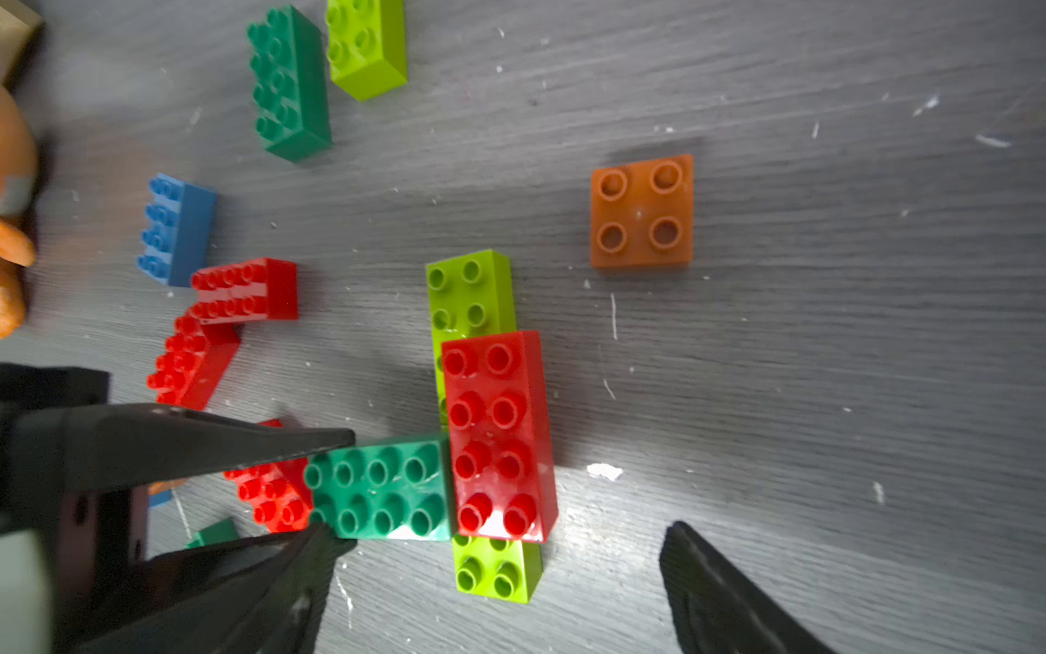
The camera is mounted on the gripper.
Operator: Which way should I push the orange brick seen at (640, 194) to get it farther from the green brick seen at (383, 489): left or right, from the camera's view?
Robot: right
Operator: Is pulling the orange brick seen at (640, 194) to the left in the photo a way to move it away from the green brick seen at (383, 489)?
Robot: no
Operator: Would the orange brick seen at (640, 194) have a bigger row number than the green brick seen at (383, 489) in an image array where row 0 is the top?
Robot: no
